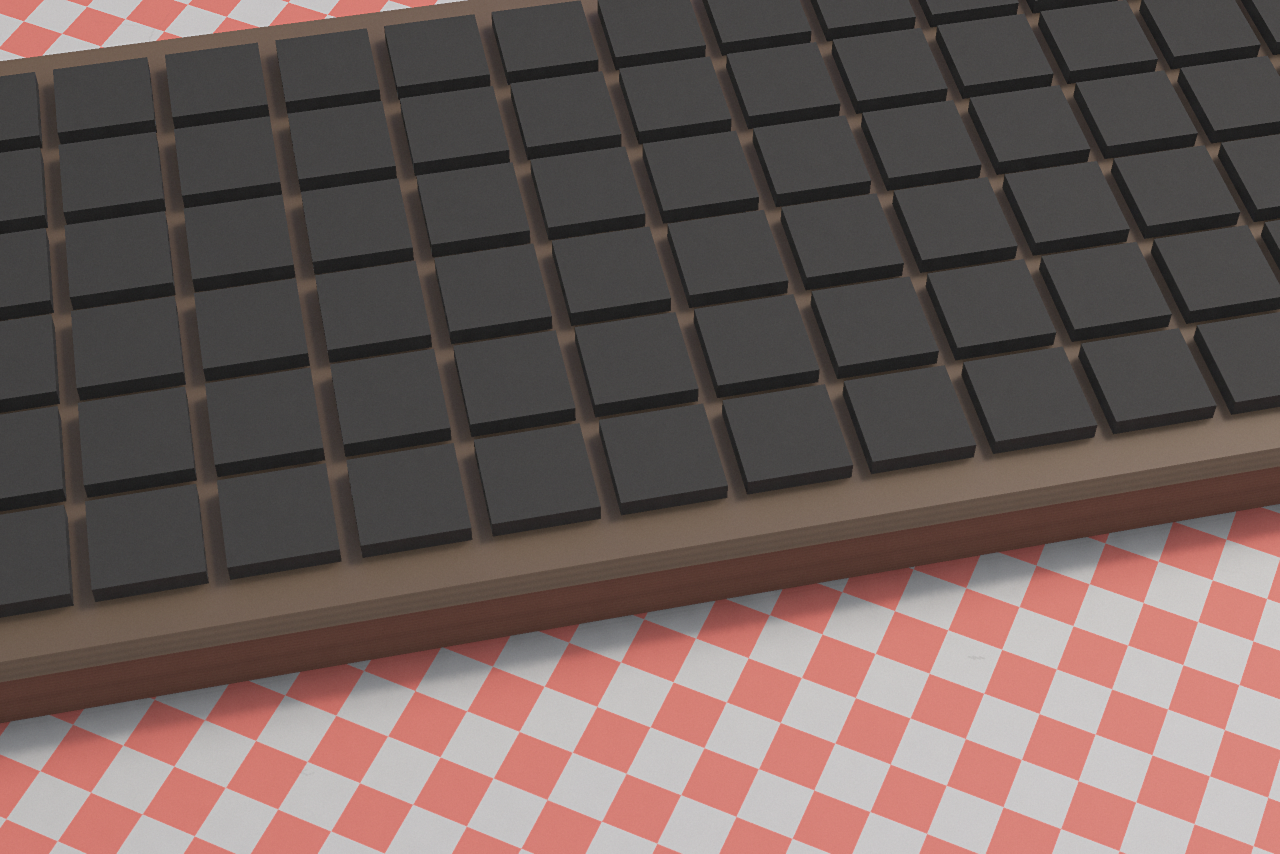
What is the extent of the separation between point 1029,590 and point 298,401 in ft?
0.373

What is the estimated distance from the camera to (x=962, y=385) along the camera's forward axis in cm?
34.5

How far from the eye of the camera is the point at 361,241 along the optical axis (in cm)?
35.9

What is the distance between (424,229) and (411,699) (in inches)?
3.24

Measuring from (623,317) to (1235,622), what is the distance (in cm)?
10.4

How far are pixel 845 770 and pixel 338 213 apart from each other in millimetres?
122

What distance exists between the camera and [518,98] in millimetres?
381

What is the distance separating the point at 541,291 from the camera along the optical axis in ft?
1.157

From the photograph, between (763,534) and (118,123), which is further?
(118,123)

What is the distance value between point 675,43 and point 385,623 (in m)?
0.125

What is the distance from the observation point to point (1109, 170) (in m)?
0.376

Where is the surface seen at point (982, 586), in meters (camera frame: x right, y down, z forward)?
(0.052, 0.024, 0.338)

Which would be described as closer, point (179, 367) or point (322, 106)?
point (179, 367)

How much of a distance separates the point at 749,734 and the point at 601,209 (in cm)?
9.3

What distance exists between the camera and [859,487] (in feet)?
1.091

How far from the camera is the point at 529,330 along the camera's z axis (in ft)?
1.151

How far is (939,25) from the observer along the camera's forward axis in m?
0.394

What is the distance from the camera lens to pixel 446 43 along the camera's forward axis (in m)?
0.390

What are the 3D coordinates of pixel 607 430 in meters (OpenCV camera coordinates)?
(-0.005, 0.001, 0.335)

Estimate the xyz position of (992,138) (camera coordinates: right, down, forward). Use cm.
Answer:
(5.9, -4.8, 37.6)
